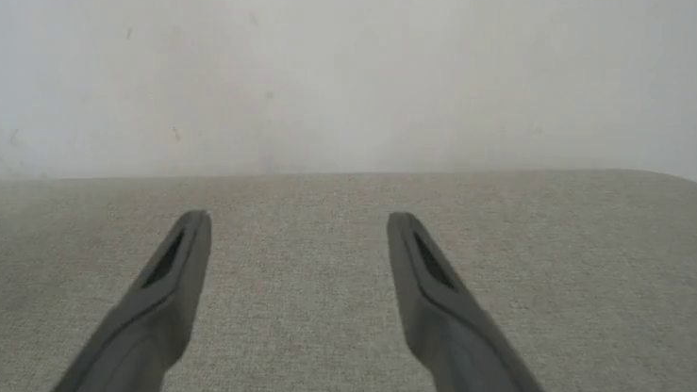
From the camera's viewpoint, the farther of the surface at (x=212, y=325) and the surface at (x=167, y=337) is the surface at (x=212, y=325).
From the camera's viewpoint, the farther of the surface at (x=490, y=292) and the surface at (x=316, y=342) is the surface at (x=490, y=292).
From the camera's viewpoint, the farther of the surface at (x=166, y=106) and the surface at (x=26, y=189) is the surface at (x=166, y=106).
The surface at (x=586, y=20) appears at a camera distance of 49.0 centimetres.
The distance from the surface at (x=166, y=106) to the surface at (x=586, y=20) is 47.3 centimetres.
Between the surface at (x=316, y=342) and the surface at (x=490, y=292), the distance is 11.4 centimetres.
